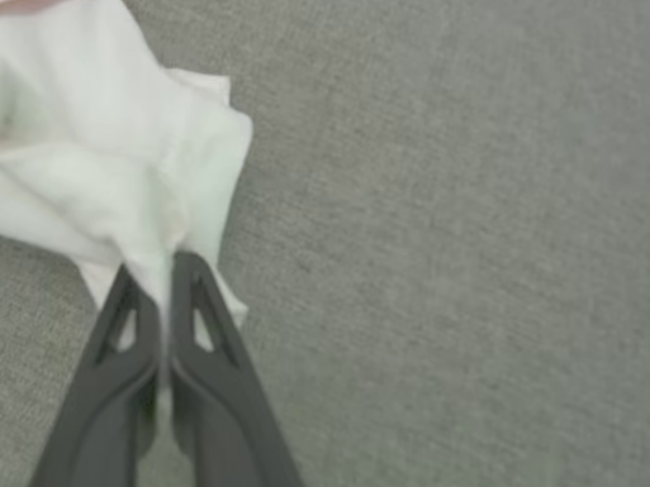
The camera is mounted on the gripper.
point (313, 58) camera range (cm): 20.0
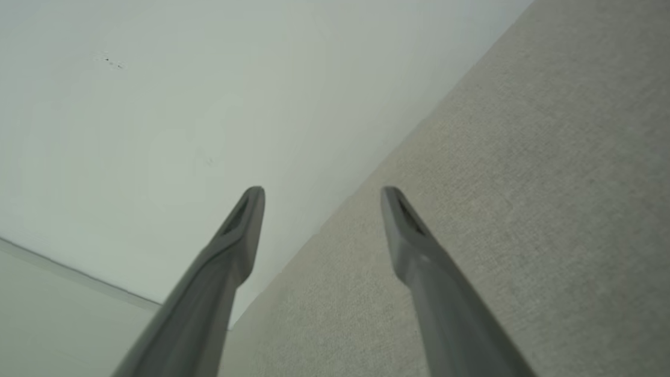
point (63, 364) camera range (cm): 75.7
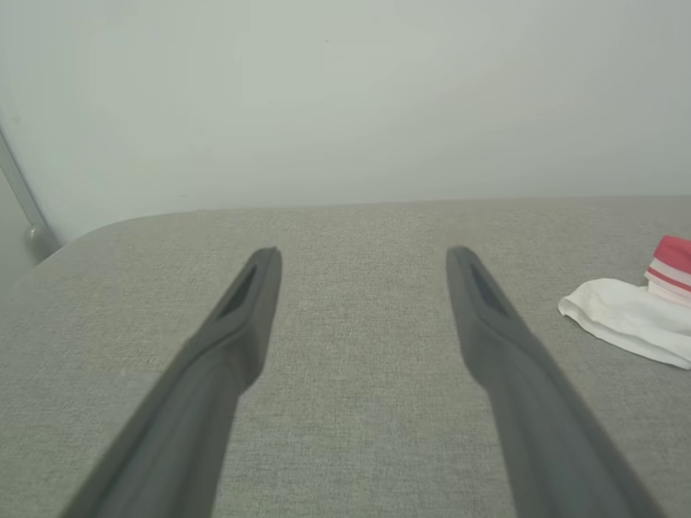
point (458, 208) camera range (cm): 44.0
